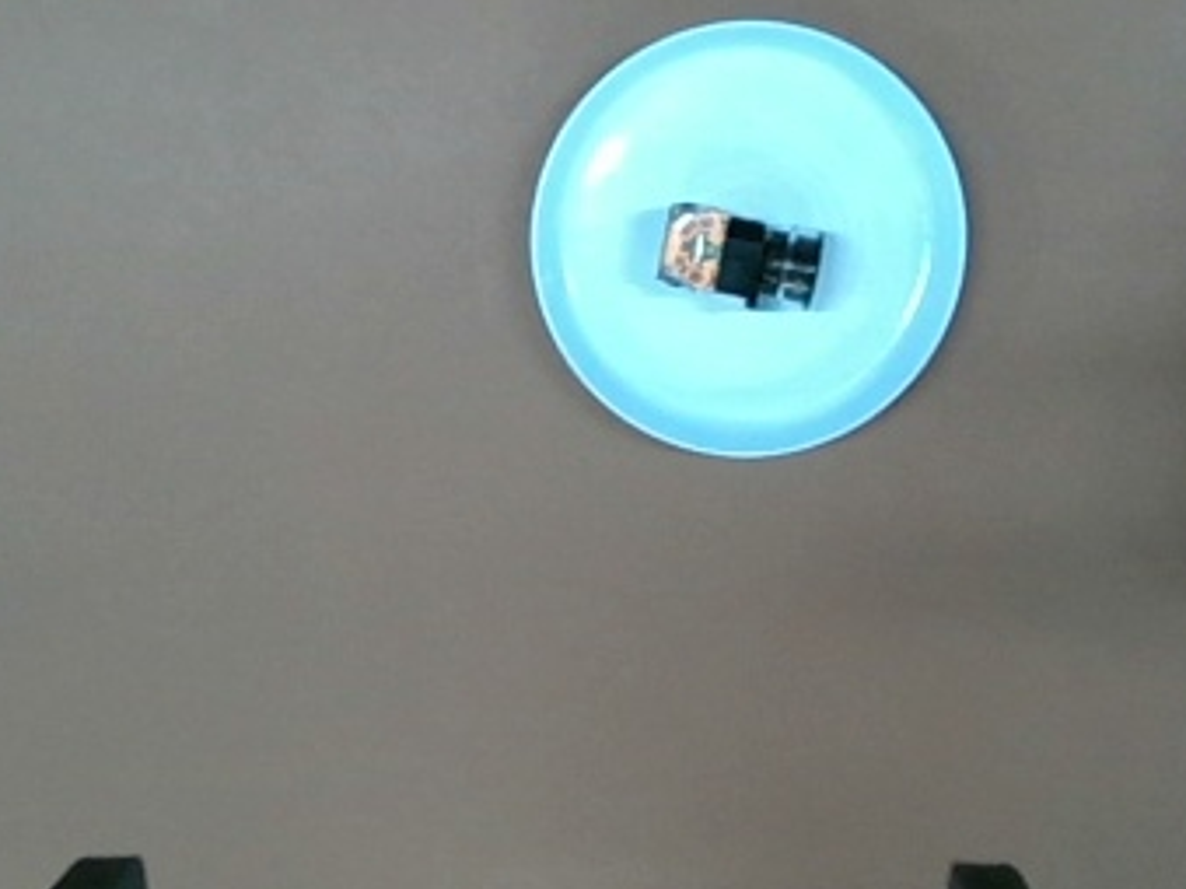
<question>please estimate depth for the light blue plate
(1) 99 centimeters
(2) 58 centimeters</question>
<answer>2</answer>
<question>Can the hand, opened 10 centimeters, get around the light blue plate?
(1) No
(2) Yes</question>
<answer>1</answer>
